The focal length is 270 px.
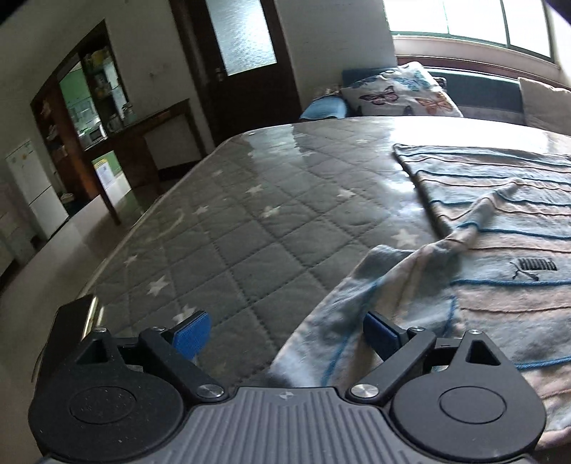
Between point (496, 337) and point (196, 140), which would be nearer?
point (496, 337)

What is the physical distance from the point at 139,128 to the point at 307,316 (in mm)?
2106

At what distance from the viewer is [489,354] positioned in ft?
0.215

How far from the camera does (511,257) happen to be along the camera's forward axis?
16.1 centimetres

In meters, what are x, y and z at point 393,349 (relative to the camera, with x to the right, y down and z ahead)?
(0.045, 0.042, 0.102)

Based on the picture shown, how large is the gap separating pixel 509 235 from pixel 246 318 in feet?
0.788

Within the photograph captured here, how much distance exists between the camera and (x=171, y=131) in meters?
2.181

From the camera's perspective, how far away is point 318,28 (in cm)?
138.3

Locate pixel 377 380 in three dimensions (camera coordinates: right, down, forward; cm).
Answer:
(2.6, 3.8, 6.8)

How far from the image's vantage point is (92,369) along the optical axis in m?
0.056

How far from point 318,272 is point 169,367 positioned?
15.2 cm

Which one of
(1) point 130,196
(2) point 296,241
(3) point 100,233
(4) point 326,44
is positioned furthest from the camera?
(1) point 130,196

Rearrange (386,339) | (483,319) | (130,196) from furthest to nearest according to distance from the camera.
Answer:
(130,196), (483,319), (386,339)

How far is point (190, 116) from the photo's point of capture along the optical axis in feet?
6.689

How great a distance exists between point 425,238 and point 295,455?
20.8cm

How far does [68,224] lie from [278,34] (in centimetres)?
348.6

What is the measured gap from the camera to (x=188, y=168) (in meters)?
2.412

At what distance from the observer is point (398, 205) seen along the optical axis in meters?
0.252

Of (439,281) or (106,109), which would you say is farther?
(106,109)

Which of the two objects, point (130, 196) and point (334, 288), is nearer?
point (334, 288)

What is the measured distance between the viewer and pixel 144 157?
233.4cm

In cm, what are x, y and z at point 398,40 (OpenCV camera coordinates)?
(98.9, -186.4, 165.3)

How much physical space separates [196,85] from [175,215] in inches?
84.01
